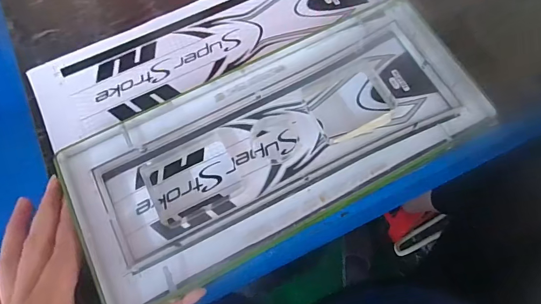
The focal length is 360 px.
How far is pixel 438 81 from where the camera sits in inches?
11.18

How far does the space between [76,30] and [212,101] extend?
15.5 cm

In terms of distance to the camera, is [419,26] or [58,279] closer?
[58,279]

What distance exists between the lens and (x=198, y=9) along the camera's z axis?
35.2 centimetres

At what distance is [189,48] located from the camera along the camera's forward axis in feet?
1.100

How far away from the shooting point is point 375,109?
290mm

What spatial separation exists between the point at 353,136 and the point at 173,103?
0.143 metres

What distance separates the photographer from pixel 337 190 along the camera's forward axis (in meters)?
0.263

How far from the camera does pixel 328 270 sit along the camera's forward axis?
1.235 meters

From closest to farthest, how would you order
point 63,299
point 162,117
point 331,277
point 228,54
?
point 63,299 < point 162,117 < point 228,54 < point 331,277

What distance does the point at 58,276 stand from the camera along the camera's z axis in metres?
0.243

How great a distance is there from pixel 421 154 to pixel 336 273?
106.9cm

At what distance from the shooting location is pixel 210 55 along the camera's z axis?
331mm

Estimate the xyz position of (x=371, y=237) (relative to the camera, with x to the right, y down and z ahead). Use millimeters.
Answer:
(363, 308, 1257)

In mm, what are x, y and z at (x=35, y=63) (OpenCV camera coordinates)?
(-203, -76, 346)

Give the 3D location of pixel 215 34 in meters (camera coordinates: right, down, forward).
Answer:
(-0.047, -0.105, 0.339)

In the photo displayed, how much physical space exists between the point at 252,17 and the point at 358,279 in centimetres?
110.7

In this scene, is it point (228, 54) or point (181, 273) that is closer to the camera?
point (181, 273)

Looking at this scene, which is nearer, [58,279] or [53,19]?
[58,279]

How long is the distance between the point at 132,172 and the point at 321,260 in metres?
1.067

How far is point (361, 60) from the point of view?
30.7cm

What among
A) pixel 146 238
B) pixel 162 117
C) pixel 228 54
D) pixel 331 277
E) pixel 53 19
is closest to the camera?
pixel 146 238

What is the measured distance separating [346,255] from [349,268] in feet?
0.159
